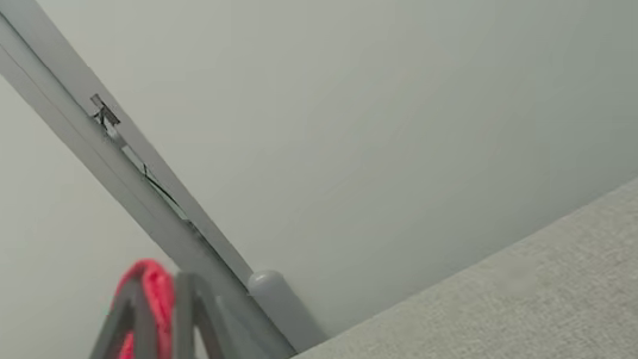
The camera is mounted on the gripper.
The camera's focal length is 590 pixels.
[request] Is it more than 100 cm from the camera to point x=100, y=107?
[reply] No
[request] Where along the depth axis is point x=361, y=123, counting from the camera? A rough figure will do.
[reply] Approximately 57 cm
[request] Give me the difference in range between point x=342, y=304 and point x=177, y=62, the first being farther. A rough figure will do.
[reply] Approximately 13 cm
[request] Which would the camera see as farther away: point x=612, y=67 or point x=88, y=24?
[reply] Point x=612, y=67
